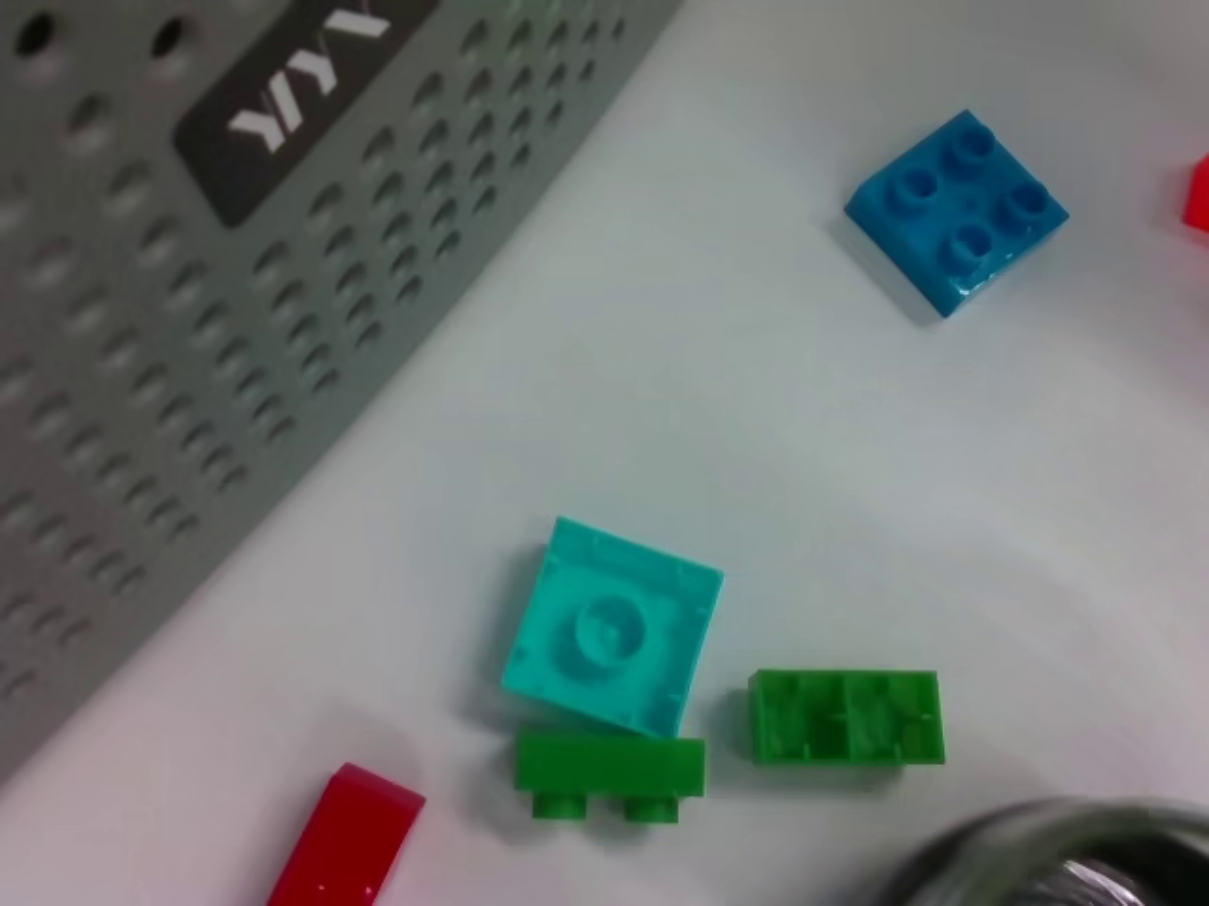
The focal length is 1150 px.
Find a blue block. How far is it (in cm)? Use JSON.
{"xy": [954, 212], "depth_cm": 23.4}
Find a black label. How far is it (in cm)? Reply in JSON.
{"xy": [261, 117], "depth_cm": 12.2}
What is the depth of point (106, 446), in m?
0.139
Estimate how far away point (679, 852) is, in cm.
20.2
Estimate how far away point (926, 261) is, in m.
0.232
